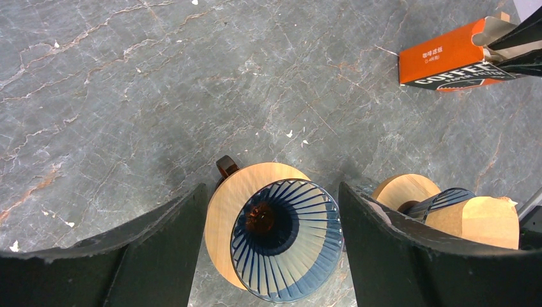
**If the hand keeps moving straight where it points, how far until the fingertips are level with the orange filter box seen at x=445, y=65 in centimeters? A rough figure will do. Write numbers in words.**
Twenty-five centimetres.

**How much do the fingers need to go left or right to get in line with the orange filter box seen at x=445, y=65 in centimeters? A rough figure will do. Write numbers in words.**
Right: twenty-four centimetres.

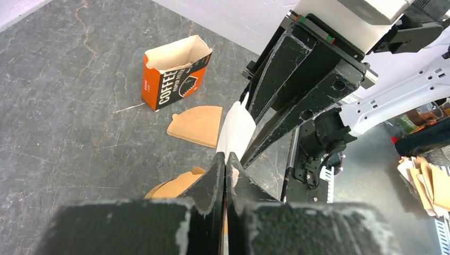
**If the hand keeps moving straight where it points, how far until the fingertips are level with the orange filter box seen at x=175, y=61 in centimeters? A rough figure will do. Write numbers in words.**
Thirty-six centimetres.

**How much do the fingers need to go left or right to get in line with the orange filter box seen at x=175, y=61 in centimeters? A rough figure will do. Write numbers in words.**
Left: eleven centimetres.

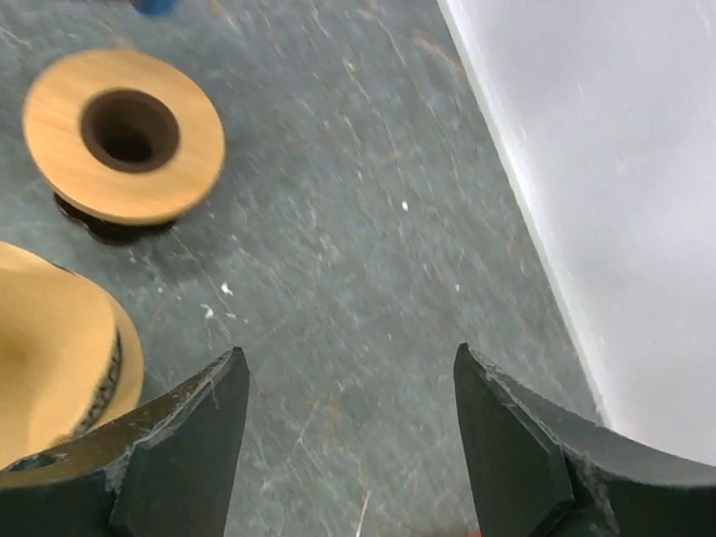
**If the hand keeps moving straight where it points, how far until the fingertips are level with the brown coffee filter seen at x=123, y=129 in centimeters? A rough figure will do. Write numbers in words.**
Twenty-three centimetres.

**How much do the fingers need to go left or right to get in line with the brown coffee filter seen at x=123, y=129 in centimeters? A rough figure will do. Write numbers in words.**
Left: fifteen centimetres.

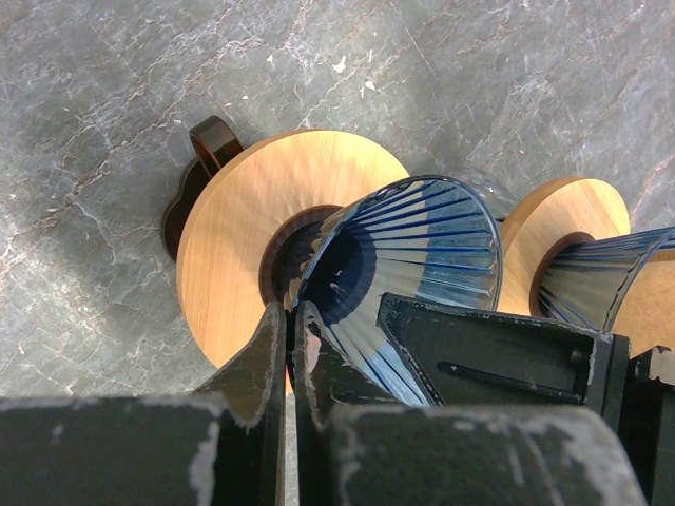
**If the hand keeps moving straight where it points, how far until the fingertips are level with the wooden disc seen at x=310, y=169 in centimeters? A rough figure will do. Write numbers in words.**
Six centimetres.

